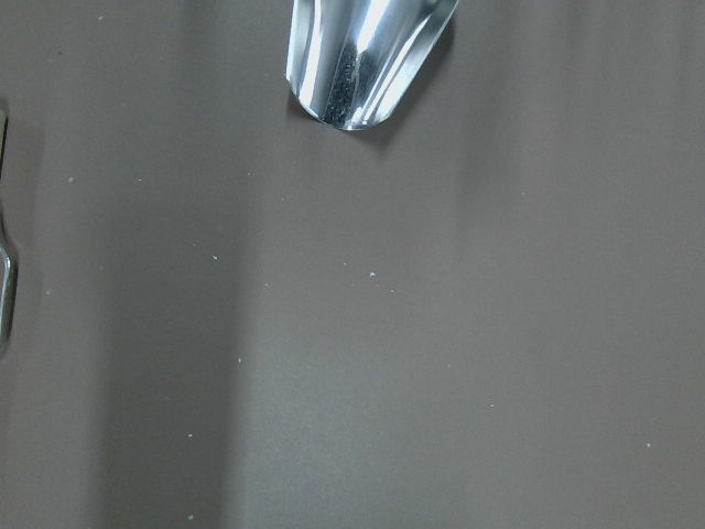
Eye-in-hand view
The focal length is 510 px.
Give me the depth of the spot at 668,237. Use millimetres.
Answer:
Approximately 345 mm
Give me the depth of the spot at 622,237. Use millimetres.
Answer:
Approximately 343 mm
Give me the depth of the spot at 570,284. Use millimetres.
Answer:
Approximately 344 mm
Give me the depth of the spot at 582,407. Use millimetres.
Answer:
Approximately 349 mm
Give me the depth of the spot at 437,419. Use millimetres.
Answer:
Approximately 345 mm
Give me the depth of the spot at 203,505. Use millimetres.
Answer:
Approximately 341 mm
